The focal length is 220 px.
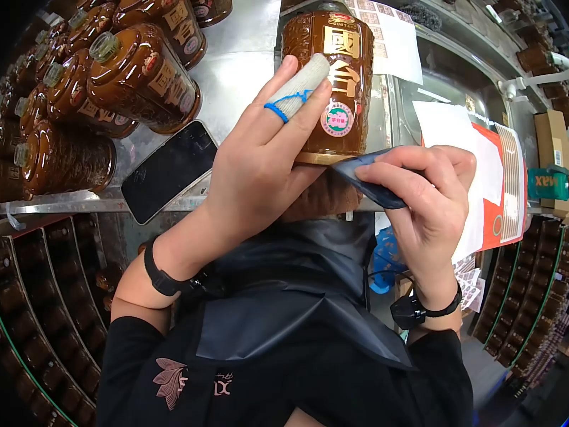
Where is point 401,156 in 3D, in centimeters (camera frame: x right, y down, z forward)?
(8.3, -4.1, 13.8)

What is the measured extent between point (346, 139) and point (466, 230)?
339mm

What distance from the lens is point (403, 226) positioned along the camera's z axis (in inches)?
6.17

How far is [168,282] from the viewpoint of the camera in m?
0.218

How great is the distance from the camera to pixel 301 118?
14.5 cm

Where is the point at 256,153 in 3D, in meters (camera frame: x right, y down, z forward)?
(-0.019, -0.040, 0.142)

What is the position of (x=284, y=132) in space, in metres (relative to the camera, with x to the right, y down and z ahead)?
(-0.001, -0.055, 0.143)

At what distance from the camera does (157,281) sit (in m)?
0.217

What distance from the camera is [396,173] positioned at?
0.427ft

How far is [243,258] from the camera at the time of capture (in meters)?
0.324

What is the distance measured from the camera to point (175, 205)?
0.271 metres

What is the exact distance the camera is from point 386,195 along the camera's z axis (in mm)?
140

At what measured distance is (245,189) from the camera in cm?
15.1

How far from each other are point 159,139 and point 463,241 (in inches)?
21.65
